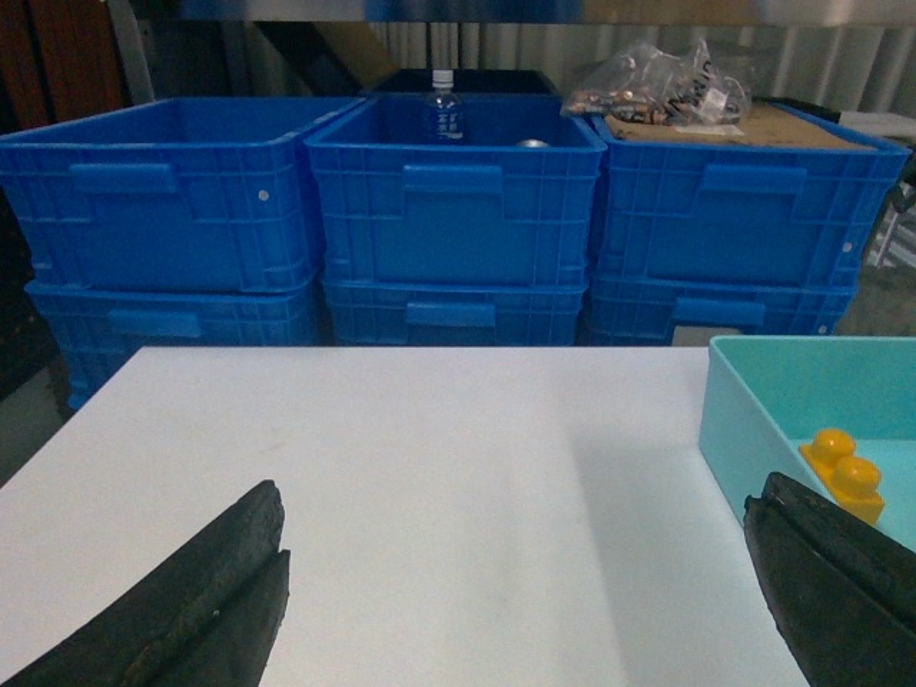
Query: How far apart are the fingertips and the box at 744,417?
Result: roughly 35.1 cm
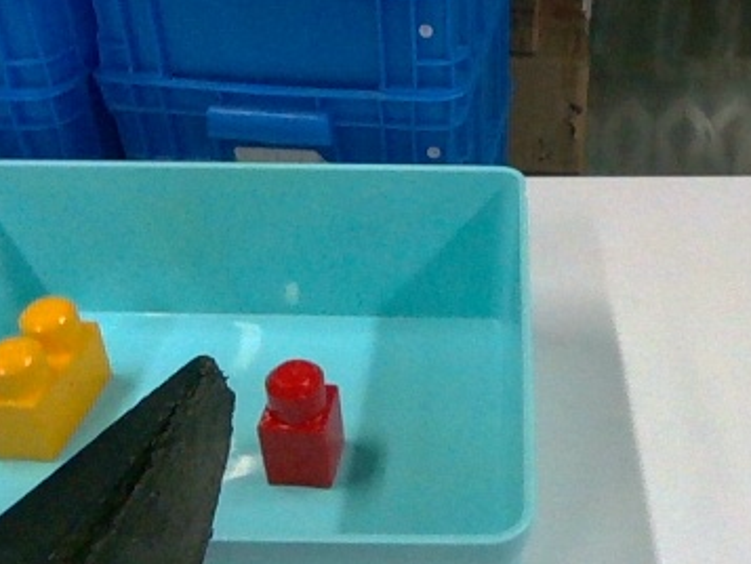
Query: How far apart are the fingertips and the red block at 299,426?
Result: roughly 30.0 cm
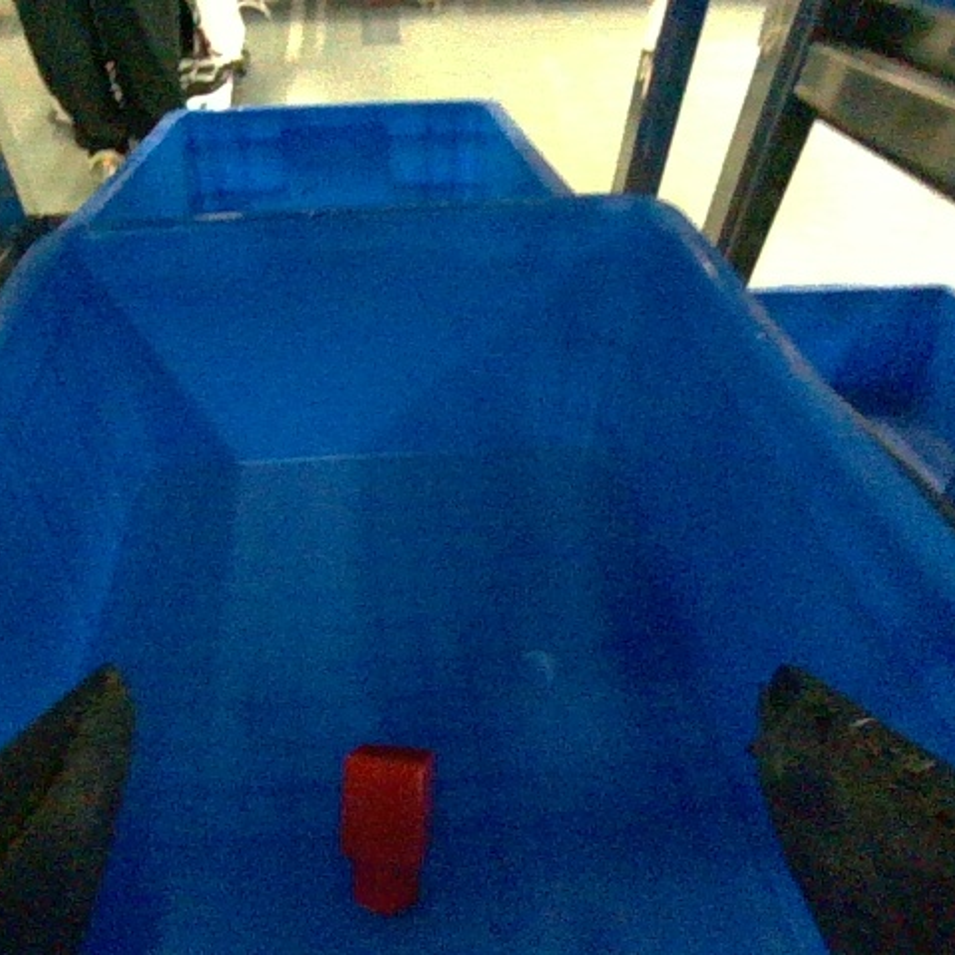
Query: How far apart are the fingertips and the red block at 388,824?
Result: roughly 20.1 cm
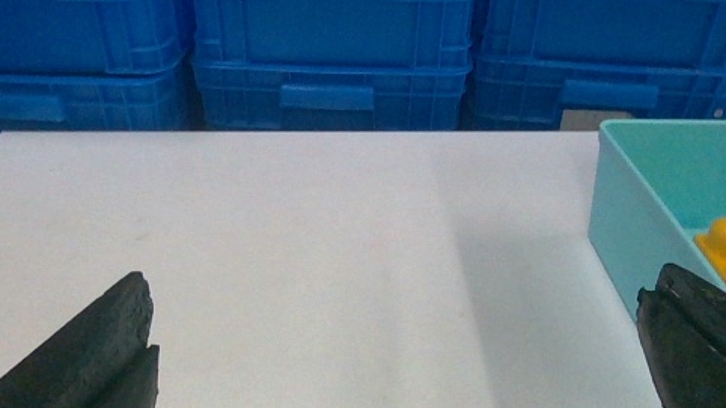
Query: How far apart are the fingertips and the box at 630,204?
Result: roughly 35.9 cm
